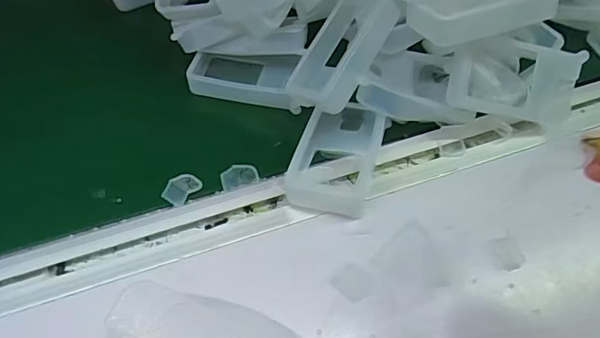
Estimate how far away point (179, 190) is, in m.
0.340
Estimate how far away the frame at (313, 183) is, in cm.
34.5
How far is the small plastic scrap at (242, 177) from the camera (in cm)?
34.9
